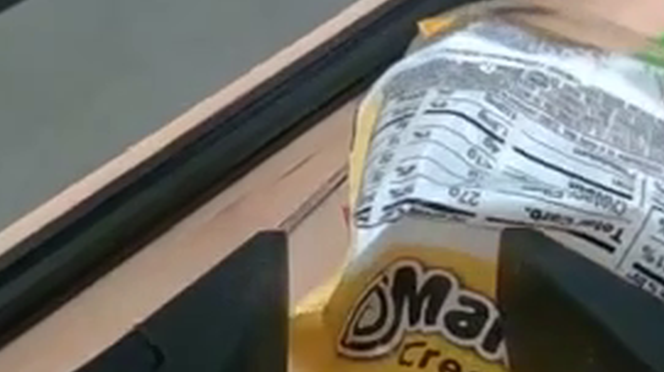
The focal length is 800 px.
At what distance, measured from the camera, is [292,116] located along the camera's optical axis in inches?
12.74

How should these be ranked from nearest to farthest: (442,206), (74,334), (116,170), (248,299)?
1. (248,299)
2. (442,206)
3. (74,334)
4. (116,170)

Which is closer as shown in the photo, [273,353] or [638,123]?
[273,353]

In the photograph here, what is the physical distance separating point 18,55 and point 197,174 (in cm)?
155.1

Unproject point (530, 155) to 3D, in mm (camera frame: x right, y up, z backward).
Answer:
(33, 5, -132)

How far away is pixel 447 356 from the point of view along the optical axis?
0.13 metres

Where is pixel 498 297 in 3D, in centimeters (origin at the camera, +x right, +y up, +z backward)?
(2.2, -1.5, -10.8)

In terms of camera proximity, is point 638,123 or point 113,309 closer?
point 638,123

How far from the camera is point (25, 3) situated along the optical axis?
71.07 inches

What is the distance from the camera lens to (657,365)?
68mm

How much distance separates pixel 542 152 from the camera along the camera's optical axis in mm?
133

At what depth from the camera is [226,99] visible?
0.32 meters

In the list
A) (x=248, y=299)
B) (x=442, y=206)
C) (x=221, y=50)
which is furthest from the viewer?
(x=221, y=50)

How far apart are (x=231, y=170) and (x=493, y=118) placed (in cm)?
19.1

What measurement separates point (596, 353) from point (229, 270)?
4.0 centimetres

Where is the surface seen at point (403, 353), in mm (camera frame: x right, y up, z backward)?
(12, -28, -136)

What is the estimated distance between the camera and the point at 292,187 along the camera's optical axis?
314 millimetres

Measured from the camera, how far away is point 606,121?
0.455ft

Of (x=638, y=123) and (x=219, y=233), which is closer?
(x=638, y=123)

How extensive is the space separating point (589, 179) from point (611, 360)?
0.199 feet

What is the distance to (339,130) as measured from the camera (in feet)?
1.08

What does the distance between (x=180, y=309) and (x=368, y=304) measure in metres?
0.06

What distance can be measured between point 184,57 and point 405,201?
1.59 metres
